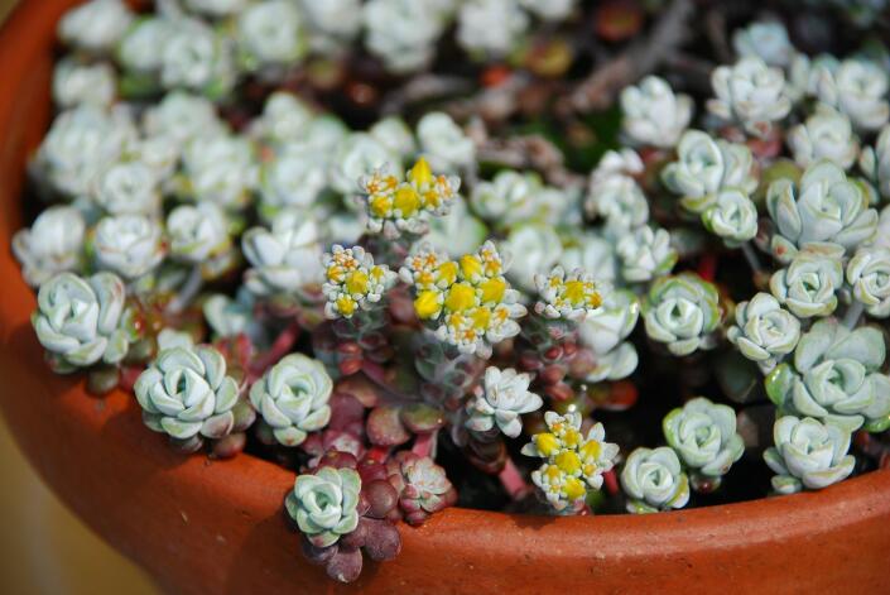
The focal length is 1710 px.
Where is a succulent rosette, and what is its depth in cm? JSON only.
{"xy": [818, 211], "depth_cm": 36.4}
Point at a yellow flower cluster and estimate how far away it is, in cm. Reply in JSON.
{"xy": [465, 297], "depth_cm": 33.3}
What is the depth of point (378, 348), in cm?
36.7
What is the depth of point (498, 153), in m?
0.45
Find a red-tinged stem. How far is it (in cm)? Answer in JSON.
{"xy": [275, 349], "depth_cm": 39.1}
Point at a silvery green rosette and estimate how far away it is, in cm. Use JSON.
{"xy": [188, 394], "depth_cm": 35.2}
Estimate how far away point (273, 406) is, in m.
0.36
